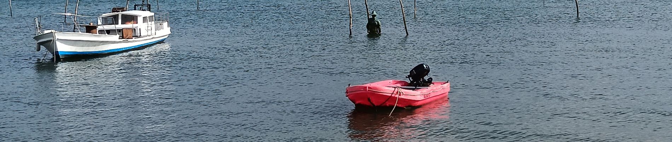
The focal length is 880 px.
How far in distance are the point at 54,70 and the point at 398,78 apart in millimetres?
20713

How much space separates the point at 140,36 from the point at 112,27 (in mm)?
2555

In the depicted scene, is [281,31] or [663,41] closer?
[663,41]

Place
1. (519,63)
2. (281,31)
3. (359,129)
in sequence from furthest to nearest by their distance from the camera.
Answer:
(281,31) > (519,63) > (359,129)

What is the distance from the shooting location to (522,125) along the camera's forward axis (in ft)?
115

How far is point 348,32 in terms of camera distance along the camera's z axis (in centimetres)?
6906

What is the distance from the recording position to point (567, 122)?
35500 millimetres

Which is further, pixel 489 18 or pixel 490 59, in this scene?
pixel 489 18

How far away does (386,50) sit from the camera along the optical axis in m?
58.1

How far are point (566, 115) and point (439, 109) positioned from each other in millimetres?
5330

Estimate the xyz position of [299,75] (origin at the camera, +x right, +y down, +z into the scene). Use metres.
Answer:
(-1.98, 0.24, 48.16)

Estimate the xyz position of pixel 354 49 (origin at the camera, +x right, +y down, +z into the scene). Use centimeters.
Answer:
(124, -145, 5891)

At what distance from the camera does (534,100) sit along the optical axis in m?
39.9

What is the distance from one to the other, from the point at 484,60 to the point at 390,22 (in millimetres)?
24586

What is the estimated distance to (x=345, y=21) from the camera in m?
77.2

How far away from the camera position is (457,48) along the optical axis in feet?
189

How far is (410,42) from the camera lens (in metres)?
61.8

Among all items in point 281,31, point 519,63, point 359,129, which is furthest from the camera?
point 281,31

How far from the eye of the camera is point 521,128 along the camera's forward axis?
34719 mm

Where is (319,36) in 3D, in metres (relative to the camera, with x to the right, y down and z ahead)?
(-1.23, -2.55, 65.94)

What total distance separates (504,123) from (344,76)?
13698 millimetres

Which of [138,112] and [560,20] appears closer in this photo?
[138,112]

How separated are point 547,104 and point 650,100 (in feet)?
15.2
